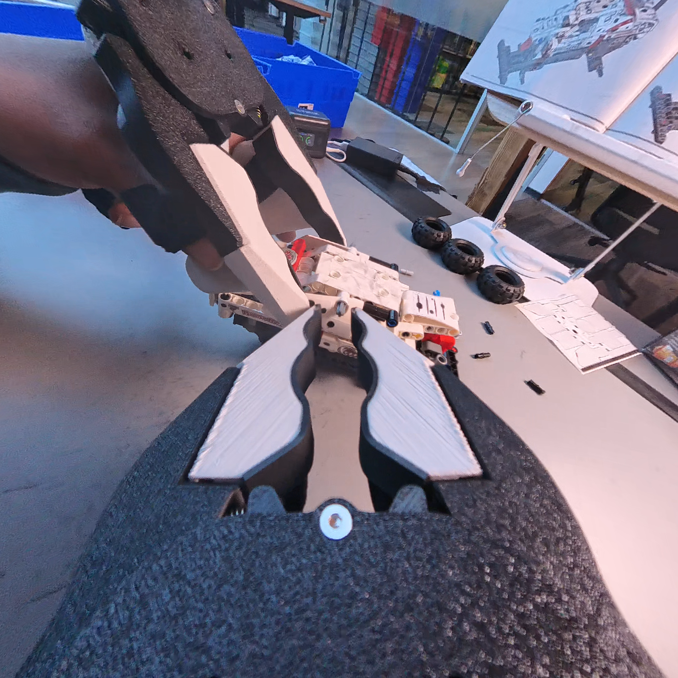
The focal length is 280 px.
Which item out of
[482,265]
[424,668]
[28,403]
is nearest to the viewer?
[424,668]

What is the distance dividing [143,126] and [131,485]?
11.2cm

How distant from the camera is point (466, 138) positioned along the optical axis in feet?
11.159

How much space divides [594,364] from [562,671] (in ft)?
1.243

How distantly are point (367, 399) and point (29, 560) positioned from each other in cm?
17.3

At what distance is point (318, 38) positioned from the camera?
4.564 meters

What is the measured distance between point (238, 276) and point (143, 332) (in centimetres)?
13.0

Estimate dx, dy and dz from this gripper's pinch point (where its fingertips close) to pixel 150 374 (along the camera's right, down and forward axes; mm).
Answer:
(-129, 39, 42)

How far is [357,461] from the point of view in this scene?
19.2 centimetres

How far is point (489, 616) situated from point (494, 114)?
1.549ft

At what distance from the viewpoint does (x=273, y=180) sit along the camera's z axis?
0.172 m

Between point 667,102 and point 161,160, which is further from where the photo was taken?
point 667,102

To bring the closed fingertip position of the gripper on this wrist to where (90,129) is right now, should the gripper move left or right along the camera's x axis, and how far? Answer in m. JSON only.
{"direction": "left", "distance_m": 0.102}

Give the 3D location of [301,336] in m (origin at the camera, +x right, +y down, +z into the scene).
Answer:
(-0.015, -0.001, 0.111)

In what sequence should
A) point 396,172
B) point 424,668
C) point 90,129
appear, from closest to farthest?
point 424,668 → point 90,129 → point 396,172

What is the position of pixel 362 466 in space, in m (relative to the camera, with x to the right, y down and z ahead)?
(0.007, 0.036, 0.080)

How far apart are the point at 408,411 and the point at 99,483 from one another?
0.174m

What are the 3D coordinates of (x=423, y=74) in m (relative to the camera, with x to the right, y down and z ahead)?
(1.155, -3.593, 3.867)

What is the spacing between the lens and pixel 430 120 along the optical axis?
151.52 inches

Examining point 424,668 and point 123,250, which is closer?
point 424,668

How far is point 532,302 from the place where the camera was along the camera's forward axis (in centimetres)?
37.0

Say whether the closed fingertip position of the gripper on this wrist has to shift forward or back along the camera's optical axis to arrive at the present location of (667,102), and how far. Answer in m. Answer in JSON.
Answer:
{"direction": "forward", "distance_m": 0.113}

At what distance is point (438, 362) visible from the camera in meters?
0.198

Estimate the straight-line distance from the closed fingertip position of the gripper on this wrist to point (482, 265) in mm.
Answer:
334

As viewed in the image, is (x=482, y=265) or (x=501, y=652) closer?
(x=501, y=652)

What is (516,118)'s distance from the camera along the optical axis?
33.3cm

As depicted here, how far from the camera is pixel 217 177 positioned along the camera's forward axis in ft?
0.381
